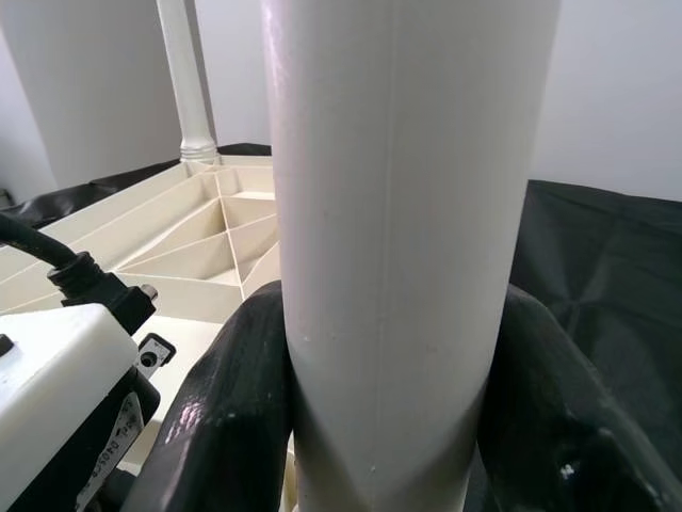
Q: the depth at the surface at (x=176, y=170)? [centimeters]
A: It's roughly 57.0 cm from the lens.
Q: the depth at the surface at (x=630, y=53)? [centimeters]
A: It's roughly 41.4 cm from the lens.
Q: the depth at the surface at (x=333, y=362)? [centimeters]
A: It's roughly 6.0 cm from the lens.
